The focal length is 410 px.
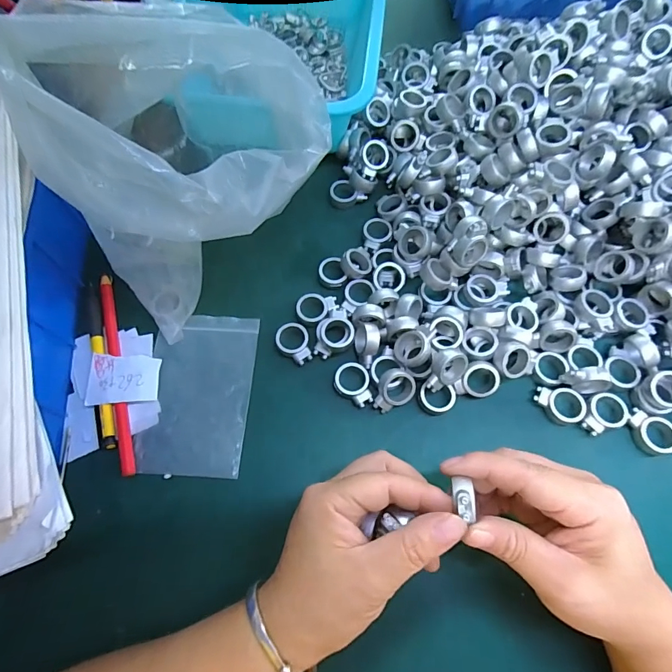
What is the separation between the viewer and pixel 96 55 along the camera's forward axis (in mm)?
226

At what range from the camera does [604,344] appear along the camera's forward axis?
0.330m

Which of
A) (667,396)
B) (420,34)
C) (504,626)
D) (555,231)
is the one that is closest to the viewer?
(504,626)

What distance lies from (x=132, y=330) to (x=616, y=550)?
13.47 inches

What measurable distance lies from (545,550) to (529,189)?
0.860 ft

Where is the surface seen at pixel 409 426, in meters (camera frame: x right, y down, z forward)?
(0.053, 0.067, 0.300)

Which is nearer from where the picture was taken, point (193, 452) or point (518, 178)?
point (193, 452)

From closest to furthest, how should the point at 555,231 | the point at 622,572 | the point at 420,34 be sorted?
1. the point at 622,572
2. the point at 555,231
3. the point at 420,34

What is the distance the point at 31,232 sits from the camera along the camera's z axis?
0.879ft

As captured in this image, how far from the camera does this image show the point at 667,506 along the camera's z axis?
0.289 metres

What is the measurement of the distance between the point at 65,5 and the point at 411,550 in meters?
0.318

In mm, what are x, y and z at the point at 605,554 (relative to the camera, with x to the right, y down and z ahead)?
(129, 105, 199)

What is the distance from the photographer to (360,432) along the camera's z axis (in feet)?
0.978

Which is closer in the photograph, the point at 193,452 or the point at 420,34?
the point at 193,452

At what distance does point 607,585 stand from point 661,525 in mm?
134

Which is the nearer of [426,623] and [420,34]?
[426,623]

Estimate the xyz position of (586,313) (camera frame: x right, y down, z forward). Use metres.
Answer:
(0.193, -0.017, 0.322)

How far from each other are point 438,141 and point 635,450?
0.291m

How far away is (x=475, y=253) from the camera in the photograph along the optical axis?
327 millimetres

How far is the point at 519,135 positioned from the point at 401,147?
0.098m

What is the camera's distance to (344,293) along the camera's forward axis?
33.6 centimetres

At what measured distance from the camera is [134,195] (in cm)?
21.9

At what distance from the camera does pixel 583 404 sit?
301 millimetres
